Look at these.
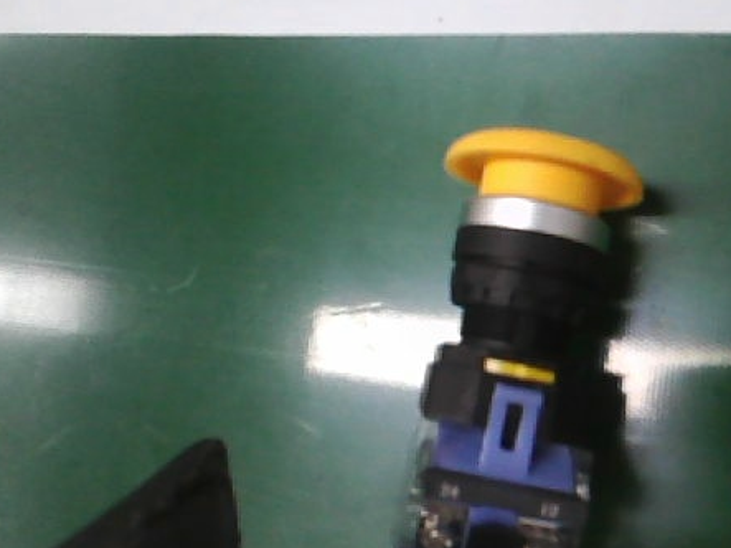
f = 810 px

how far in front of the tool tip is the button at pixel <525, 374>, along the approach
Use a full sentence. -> The forward offset of the button at pixel <525, 374> from the gripper's fingertips along the gripper's pointing direction is 2.8 cm.
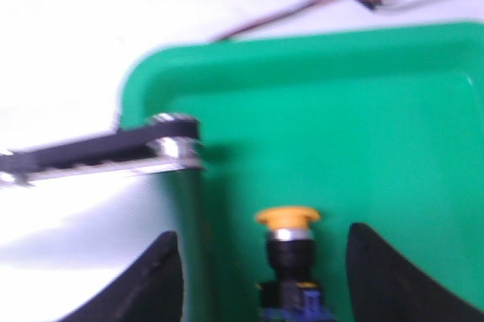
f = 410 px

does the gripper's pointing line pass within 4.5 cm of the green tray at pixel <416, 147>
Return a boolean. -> False
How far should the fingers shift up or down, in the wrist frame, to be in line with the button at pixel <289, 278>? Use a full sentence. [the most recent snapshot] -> In tool coordinates, the vertical delta from the gripper's pointing axis to the button at pixel <289, 278> is 7.9 cm down.
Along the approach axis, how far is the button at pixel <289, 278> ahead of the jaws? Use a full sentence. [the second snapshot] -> In the gripper's forward direction, the gap from the tips to the button at pixel <289, 278> measures 9.3 cm.
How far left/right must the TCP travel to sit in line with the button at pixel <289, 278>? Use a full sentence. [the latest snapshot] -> Seen from the wrist camera, the button at pixel <289, 278> is offset from the fingertips by 1.3 cm right.
